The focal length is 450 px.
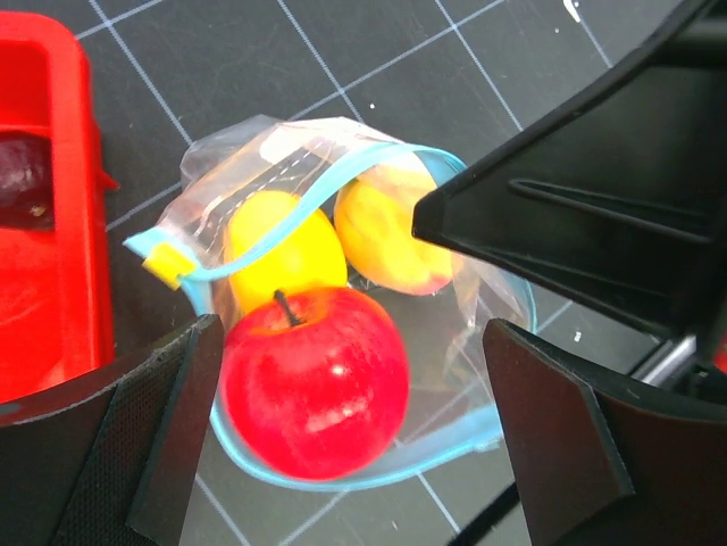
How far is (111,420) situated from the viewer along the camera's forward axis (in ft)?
0.269

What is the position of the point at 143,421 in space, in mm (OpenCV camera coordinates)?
(-47, 31, 94)

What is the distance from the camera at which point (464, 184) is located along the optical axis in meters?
0.130

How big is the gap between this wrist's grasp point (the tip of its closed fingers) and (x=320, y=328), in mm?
18

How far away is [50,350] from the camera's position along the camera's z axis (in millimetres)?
247

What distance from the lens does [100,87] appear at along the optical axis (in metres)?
0.270

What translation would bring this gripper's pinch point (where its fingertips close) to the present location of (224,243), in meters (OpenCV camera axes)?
(-0.048, -0.030, 0.013)

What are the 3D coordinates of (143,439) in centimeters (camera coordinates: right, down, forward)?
(-4.7, 3.5, 9.4)

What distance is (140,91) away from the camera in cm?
27.5

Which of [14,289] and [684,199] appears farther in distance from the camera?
[14,289]

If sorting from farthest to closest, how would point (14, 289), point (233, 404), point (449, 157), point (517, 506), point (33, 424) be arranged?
point (517, 506)
point (14, 289)
point (233, 404)
point (449, 157)
point (33, 424)

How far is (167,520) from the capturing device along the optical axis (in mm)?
106

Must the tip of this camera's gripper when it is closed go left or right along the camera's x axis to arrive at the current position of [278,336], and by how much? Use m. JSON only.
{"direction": "left", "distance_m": 0.028}

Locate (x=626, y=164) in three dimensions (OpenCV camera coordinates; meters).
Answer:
(0.062, -0.026, 0.105)

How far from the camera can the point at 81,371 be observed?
0.184m

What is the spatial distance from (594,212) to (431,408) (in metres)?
0.215

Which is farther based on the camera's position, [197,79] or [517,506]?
[517,506]

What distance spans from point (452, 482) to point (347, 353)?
19.0 centimetres

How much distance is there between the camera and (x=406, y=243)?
0.200 metres

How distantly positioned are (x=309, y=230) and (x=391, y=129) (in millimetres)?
138

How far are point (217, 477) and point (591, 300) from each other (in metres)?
0.239

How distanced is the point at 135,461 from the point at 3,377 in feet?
0.701

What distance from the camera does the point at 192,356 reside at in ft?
0.396

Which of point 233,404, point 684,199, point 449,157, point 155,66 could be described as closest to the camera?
point 684,199

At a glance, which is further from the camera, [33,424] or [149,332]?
[149,332]

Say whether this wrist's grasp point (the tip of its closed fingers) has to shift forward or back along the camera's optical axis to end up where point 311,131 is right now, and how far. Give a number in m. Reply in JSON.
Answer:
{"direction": "forward", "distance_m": 0.024}
